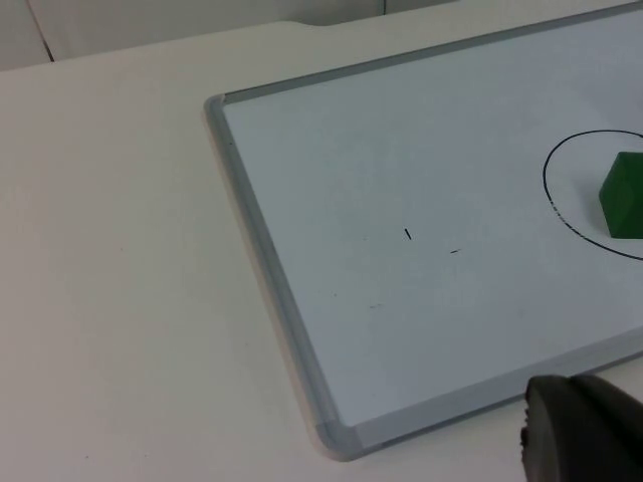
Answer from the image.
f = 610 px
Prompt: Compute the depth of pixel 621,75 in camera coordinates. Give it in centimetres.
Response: That's 63.2 cm.

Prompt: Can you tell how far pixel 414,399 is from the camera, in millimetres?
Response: Approximately 405 mm.

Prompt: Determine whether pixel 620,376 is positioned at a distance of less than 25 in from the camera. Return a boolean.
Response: True

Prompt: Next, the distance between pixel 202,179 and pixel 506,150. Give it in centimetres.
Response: Around 27.5 cm.

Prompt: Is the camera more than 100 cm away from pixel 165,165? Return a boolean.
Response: False

